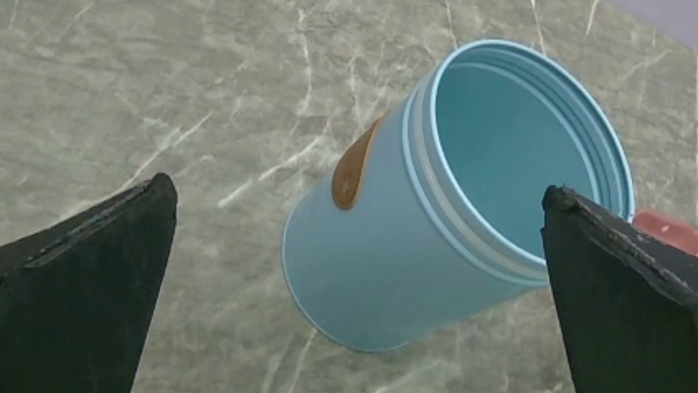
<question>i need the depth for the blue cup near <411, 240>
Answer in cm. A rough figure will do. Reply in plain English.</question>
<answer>Measured from the camera, the blue cup near <411, 240> is 26 centimeters away.</answer>
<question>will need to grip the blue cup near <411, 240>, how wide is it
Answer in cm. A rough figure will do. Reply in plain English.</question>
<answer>Edge to edge, the blue cup near <411, 240> spans 9 centimeters.</answer>
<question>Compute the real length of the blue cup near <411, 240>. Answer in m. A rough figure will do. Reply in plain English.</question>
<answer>Taking its longest dimension, the blue cup near <411, 240> measures about 0.18 meters.</answer>
